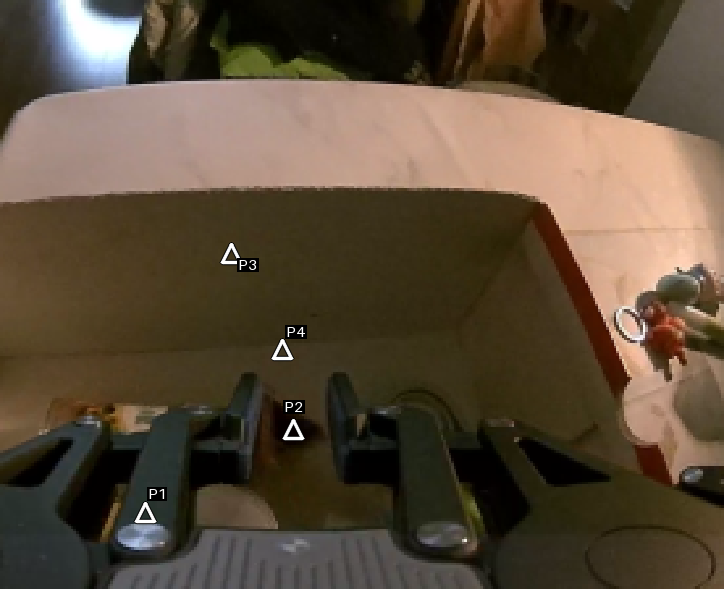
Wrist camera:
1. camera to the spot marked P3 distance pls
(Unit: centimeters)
Depth: 20.5 centimetres.
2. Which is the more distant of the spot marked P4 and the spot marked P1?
the spot marked P4
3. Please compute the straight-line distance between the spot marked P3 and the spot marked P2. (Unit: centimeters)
That's roughly 9.2 centimetres.
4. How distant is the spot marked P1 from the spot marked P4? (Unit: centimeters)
Estimated: 20.6 centimetres.
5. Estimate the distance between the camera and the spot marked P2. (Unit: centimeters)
The spot marked P2 sits about 24.0 centimetres away.
